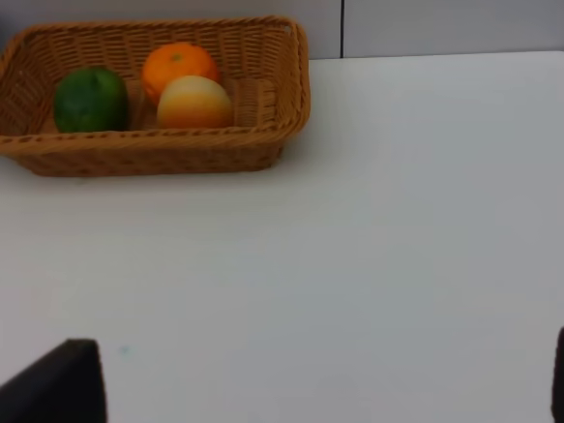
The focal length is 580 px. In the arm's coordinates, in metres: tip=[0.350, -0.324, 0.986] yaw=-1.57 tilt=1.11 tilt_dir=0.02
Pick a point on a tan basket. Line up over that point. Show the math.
Tan basket: pixel (156, 152)
Spot straight below the gripper: below the image
Gap right in the image ~ -0.145 m
Gap up in the image ~ 0.319 m
Image right, in the arm's axes = (cos(yaw), sin(yaw)) = (cos(-1.57), sin(-1.57)) = (0.001, -1.000)
Image up, in the arm's axes = (-sin(yaw), cos(yaw)) = (1.000, 0.001)
Move = gap right * image right + gap up * image up = -0.145 * (0.001, -1.000) + 0.319 * (1.000, 0.001) = (0.319, 0.145) m
Target = tip + move = (0.350, -0.324) + (0.319, 0.145) = (0.669, -0.179) m
Length of the move = sqrt(0.319**2 + 0.145**2) = 0.350 m
Already lined up (within 0.02 m)? 0.350 >= 0.02, so no
